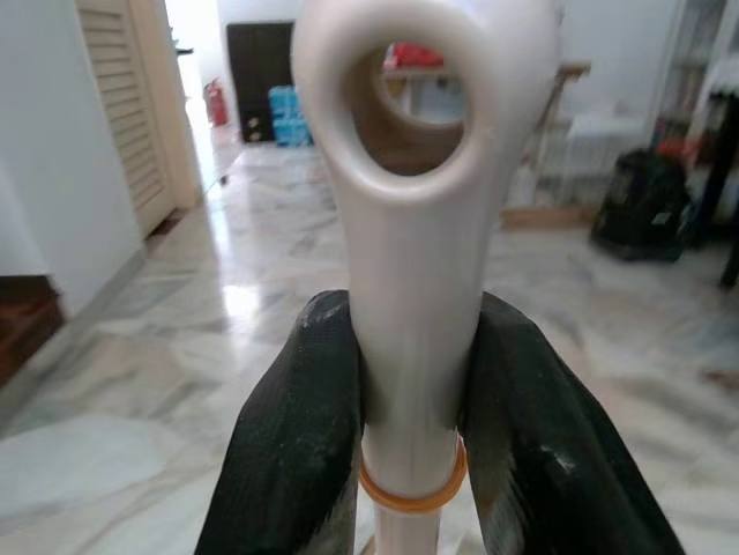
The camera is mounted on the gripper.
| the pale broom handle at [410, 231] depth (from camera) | 6.1 cm |
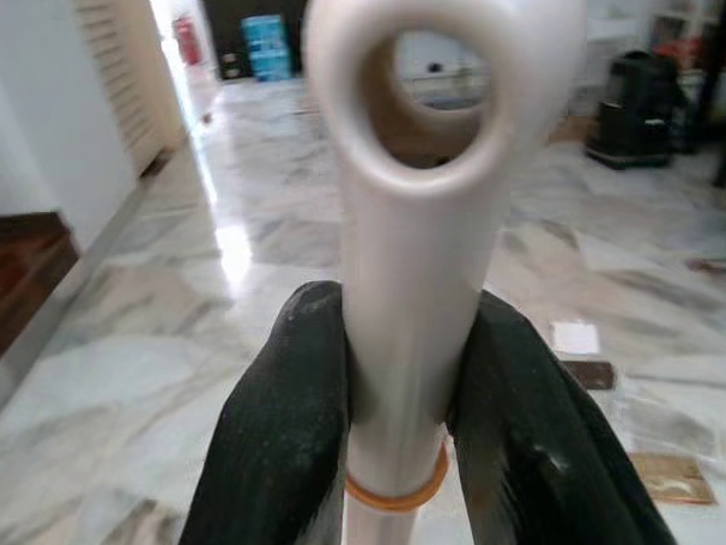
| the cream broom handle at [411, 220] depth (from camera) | 5.9 cm |
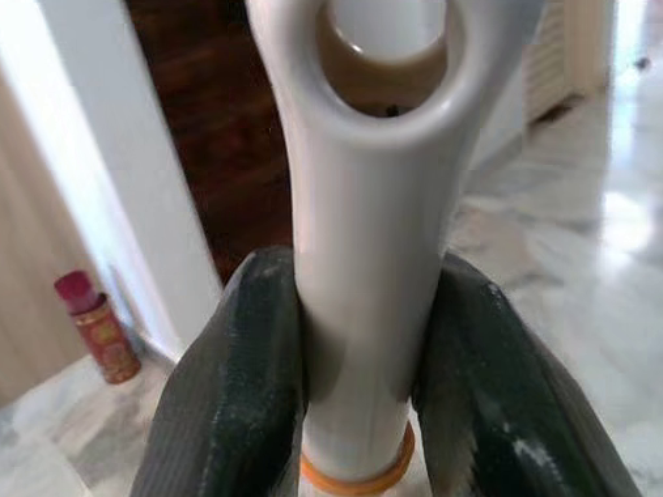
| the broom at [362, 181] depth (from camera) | 6.0 cm |
